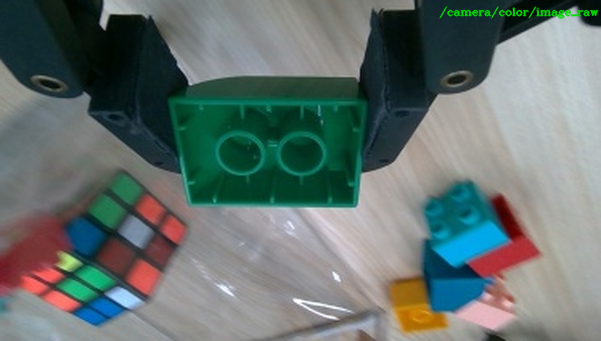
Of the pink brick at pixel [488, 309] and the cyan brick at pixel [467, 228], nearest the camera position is the cyan brick.
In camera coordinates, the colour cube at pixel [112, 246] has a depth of 7.0 in.
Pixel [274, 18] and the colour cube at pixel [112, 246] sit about 5.4 in from each other.
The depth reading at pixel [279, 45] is 6.1 in.
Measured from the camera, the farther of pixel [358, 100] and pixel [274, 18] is pixel [274, 18].
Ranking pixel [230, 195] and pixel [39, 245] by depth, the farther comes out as pixel [39, 245].
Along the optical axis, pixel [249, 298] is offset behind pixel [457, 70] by 8.4 in.
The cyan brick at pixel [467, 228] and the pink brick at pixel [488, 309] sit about 2.8 in from each other.
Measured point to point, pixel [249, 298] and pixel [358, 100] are 9.2 in apart.
